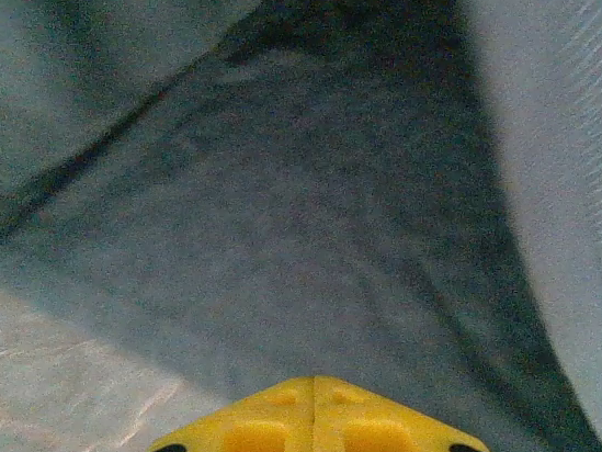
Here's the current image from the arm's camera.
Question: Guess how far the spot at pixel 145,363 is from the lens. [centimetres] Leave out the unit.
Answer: 17.2

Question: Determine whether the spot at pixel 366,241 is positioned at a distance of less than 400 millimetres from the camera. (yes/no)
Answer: yes

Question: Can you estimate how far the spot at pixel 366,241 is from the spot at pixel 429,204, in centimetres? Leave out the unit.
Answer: 3.2

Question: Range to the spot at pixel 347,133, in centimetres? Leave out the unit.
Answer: 21.3

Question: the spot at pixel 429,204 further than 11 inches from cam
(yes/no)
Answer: no

